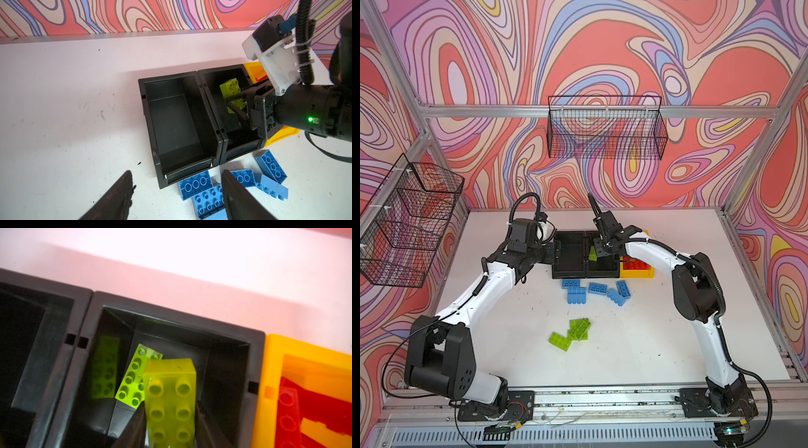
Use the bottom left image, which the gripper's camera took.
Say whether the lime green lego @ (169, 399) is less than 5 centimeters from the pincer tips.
Yes
